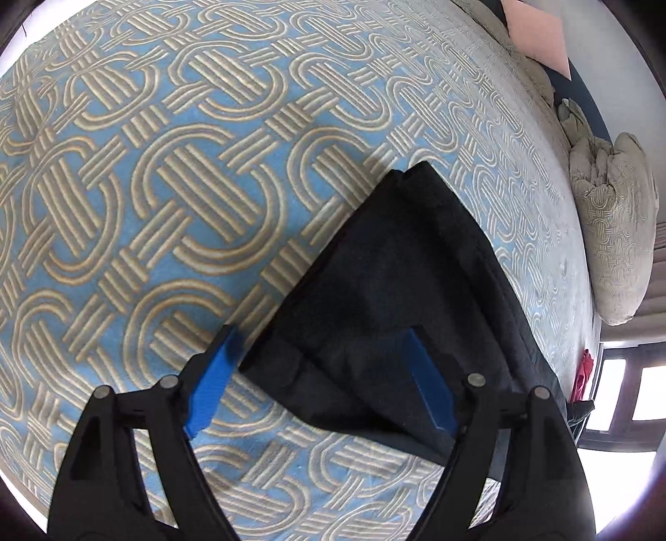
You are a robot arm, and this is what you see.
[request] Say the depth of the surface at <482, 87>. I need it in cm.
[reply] 25.8 centimeters
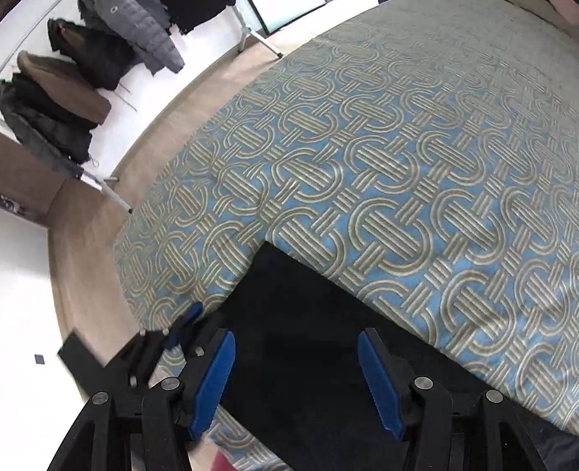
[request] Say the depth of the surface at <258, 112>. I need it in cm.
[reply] 29.5 centimeters
